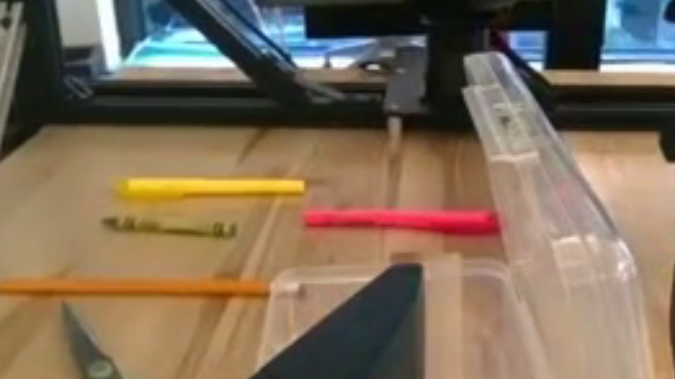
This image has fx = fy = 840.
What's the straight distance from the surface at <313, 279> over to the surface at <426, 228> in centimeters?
9.5 centimeters.

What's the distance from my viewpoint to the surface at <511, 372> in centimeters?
41.8 centimeters.

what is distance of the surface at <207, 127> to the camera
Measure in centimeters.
75.6 centimeters.

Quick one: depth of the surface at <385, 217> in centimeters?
57.1 centimeters.

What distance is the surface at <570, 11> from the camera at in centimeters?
99.8 centimeters.

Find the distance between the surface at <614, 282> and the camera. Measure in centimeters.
21.5 centimeters.

